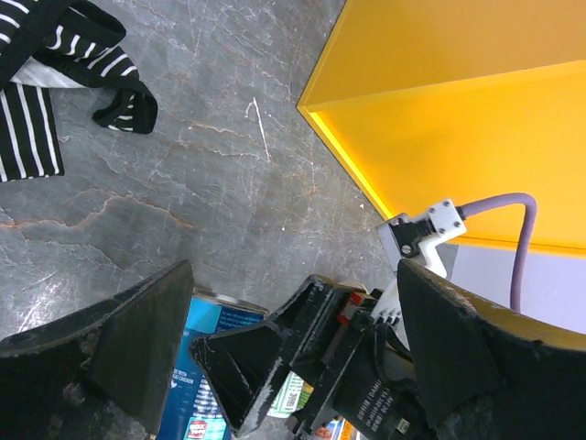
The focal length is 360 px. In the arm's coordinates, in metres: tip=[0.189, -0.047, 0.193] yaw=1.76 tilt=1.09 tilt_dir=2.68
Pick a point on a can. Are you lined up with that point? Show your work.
Can: pixel (192, 414)
Spot straight below the gripper: (107, 231)
Offset right in the image: about 0.021 m
Offset up in the image: about -0.128 m
Image right, in the arm's axes = (cos(yaw), sin(yaw)) = (cos(1.76), sin(1.76)) = (-0.188, 0.982)
Image up, in the arm's axes = (-sin(yaw), cos(yaw)) = (-0.982, -0.188)
Move = offset right * image right + offset up * image up = 0.021 * (-0.188, 0.982) + (-0.128) * (-0.982, -0.188) = (0.122, 0.045) m
Goal = tip + move = (0.189, -0.047) + (0.122, 0.045) = (0.311, -0.002) m
Length of the move = sqrt(0.122^2 + 0.045^2) = 0.130 m
Lined up (within 0.02 m)? 0.130 >= 0.02, so no
